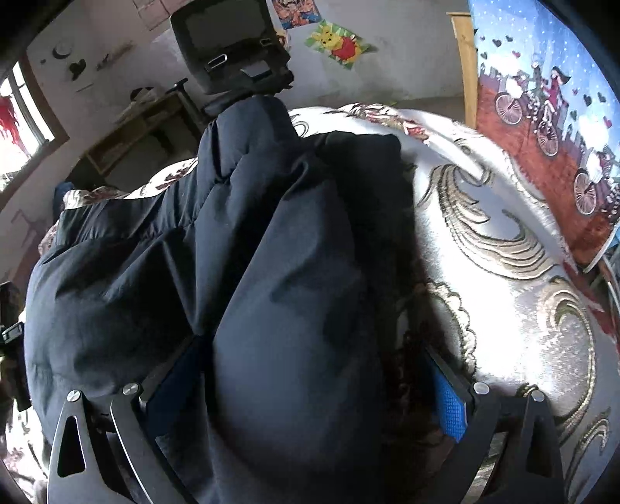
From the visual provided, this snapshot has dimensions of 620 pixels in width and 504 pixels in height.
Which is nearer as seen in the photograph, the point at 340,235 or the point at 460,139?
the point at 340,235

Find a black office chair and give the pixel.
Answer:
(233,50)

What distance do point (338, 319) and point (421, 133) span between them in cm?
21.4

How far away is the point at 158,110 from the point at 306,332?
172.1 cm

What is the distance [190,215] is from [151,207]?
0.125 ft

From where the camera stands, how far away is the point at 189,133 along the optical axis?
150.7 cm

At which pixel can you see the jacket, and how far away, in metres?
[233,271], 0.090 metres

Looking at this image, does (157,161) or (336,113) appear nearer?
(336,113)

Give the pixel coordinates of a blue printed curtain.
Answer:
(543, 97)

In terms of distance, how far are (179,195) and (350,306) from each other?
0.12 m

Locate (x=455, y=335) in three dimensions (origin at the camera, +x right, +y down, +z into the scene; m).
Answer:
(0.057, 0.025, 0.075)

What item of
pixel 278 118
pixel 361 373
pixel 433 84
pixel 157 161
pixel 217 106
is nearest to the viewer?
pixel 361 373

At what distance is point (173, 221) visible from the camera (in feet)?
0.41

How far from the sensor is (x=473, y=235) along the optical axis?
8.1 cm

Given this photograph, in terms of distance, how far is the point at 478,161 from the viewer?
0.15 meters

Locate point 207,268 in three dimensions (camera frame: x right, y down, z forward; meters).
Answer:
(-0.040, 0.000, 0.090)

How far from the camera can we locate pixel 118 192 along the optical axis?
625mm

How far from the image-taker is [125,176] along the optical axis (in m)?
1.14

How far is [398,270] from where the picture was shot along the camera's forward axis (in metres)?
0.10

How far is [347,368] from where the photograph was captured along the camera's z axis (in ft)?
0.20
